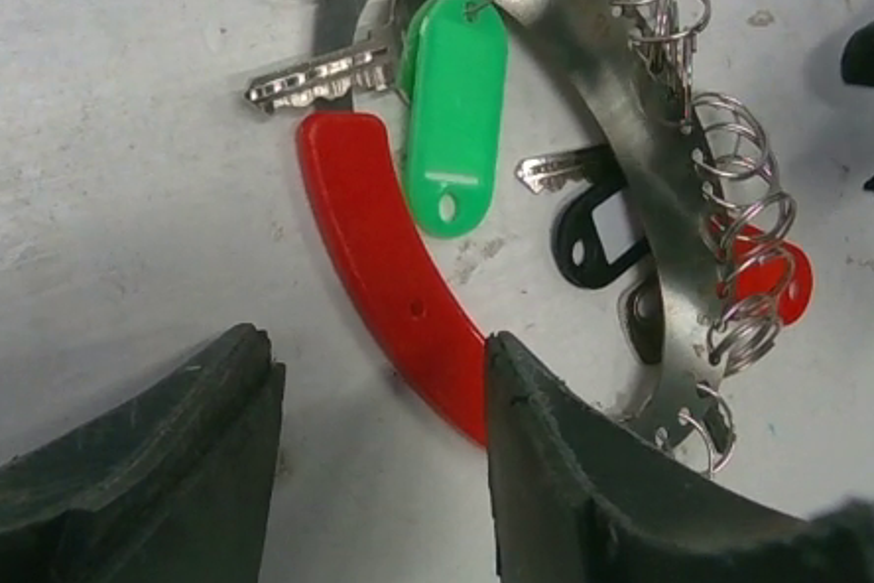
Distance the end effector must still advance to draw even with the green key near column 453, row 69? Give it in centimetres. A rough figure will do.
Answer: Close to 5 cm.
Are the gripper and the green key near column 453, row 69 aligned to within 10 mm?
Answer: Nope.
